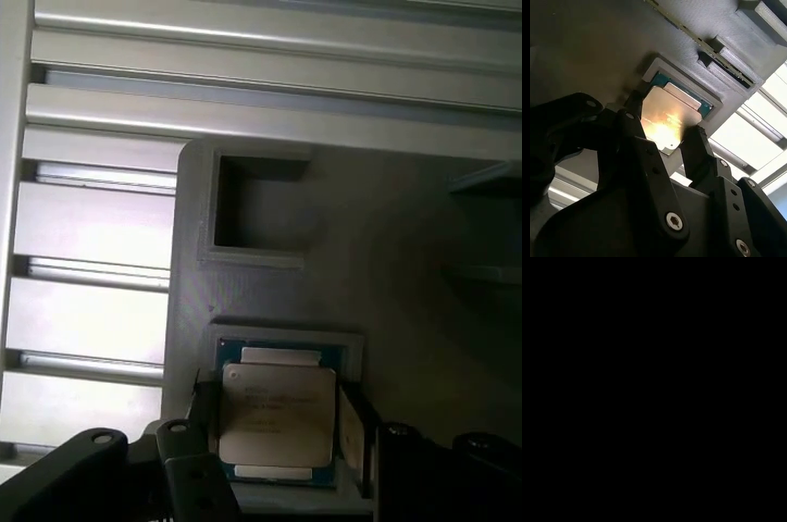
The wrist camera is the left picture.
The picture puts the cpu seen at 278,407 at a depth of 15.5 centimetres.
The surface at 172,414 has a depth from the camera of 16.8 centimetres.
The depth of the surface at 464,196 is 17.2 centimetres.
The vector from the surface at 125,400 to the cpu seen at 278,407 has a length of 6.6 centimetres.
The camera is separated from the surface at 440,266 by 17.2 centimetres.
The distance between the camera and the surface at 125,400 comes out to 17.6 centimetres.
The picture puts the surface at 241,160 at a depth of 13.9 centimetres.
